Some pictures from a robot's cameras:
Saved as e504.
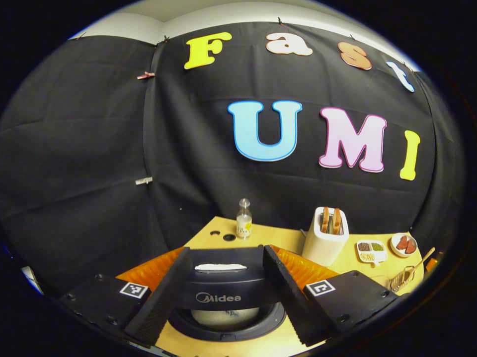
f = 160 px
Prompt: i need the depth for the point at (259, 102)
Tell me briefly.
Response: The point at (259, 102) sits about 25 inches away.

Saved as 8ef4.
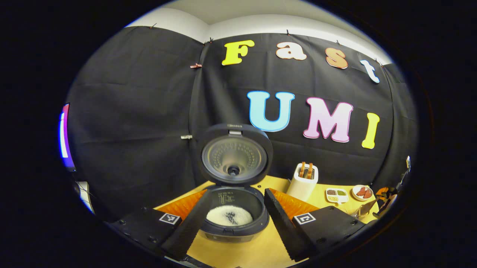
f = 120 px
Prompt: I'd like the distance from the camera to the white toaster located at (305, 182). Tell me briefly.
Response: Approximately 18 inches.

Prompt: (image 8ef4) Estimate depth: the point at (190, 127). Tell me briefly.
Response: The point at (190, 127) sits about 39 inches away.

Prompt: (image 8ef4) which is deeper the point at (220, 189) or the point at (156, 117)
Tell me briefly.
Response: The point at (156, 117), I'd say.

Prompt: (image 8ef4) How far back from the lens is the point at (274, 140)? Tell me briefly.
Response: It's 31 inches away.

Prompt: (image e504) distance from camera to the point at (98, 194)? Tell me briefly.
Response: About 21 inches.

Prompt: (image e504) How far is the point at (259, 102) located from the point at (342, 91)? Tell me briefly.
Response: About 17 inches.

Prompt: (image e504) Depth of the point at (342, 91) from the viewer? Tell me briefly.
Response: Estimated at 20 inches.

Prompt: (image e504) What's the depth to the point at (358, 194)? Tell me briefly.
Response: Roughly 24 inches from the viewpoint.

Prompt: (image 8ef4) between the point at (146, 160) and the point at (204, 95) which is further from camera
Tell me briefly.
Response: The point at (204, 95) is farther.

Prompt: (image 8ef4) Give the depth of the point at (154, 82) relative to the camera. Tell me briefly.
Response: It's about 24 inches away.

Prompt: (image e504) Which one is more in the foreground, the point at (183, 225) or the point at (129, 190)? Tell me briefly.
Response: That would be the point at (129, 190).

